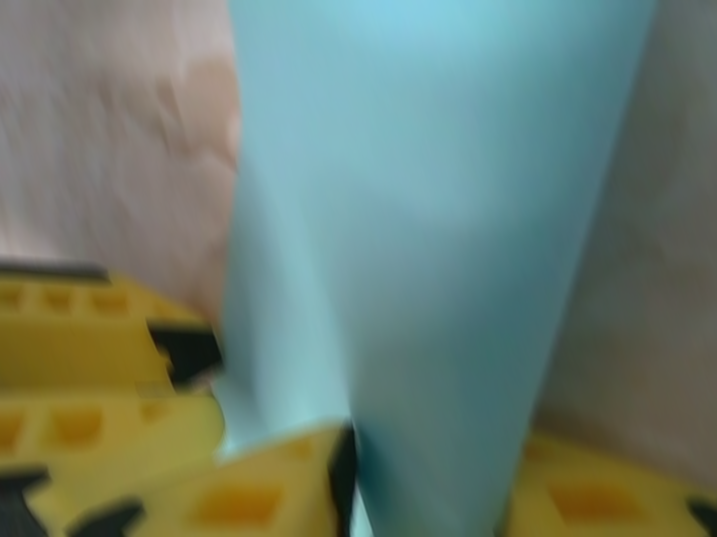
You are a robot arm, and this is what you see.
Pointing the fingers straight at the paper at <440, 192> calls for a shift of 0.1 inches to the right and 1.8 inches up.
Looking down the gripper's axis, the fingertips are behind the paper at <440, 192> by 0.4 inches.
